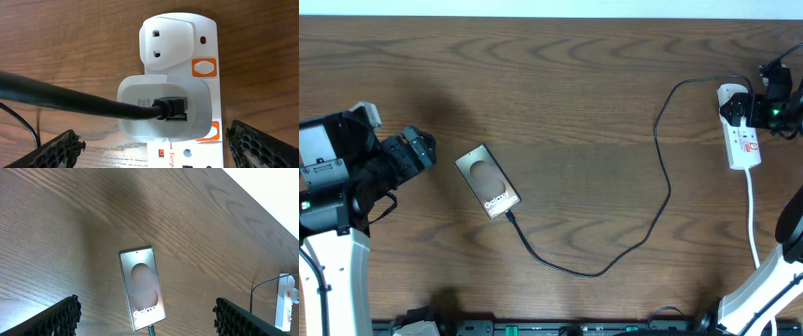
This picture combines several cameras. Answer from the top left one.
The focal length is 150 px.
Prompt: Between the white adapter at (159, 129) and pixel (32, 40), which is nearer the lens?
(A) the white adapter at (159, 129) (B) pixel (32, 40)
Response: A

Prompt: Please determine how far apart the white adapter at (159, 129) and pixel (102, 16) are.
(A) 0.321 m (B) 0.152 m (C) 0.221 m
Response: B

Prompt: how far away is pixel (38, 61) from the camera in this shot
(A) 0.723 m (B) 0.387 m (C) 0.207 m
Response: C

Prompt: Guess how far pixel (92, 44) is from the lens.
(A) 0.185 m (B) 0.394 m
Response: A

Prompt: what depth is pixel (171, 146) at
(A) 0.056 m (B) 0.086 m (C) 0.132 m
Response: C

